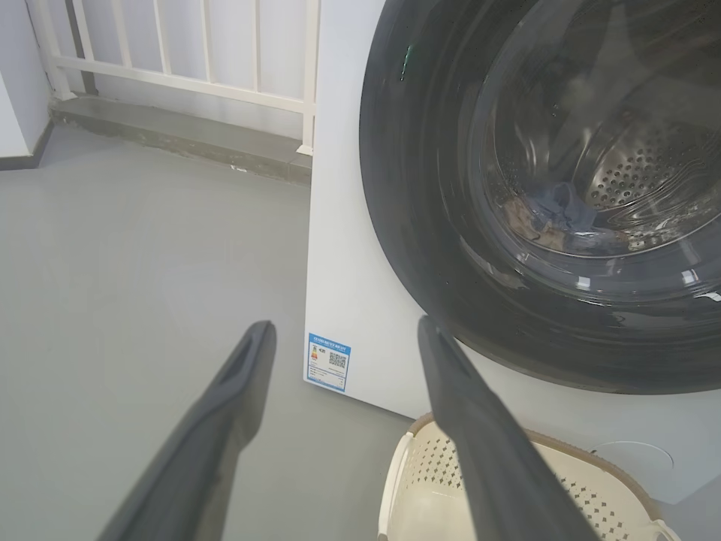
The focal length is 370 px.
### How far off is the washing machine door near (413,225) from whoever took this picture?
Estimated at 36.4 cm.

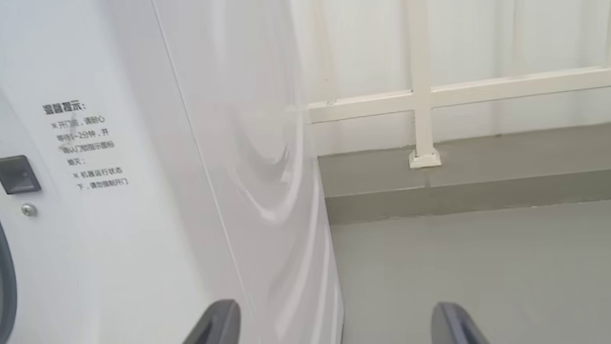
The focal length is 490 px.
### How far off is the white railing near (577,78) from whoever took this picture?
Estimated at 110.0 cm.

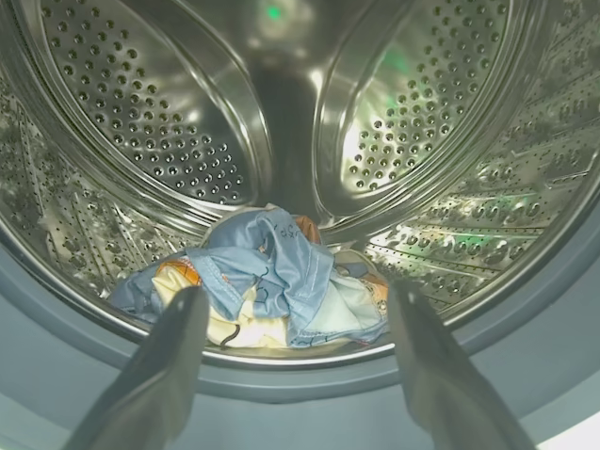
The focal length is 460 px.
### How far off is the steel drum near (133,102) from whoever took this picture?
Estimated at 46.7 cm.

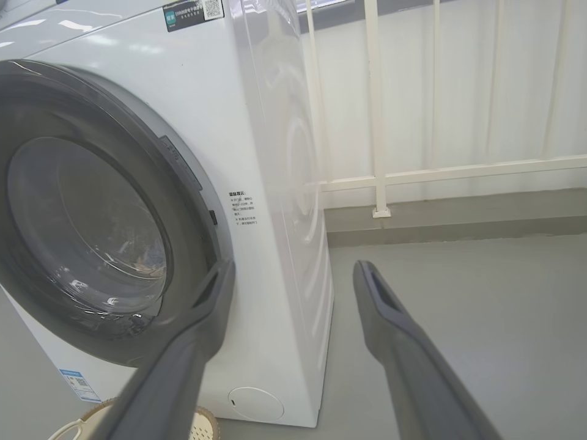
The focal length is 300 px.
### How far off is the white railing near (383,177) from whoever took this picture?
Estimated at 125.4 cm.

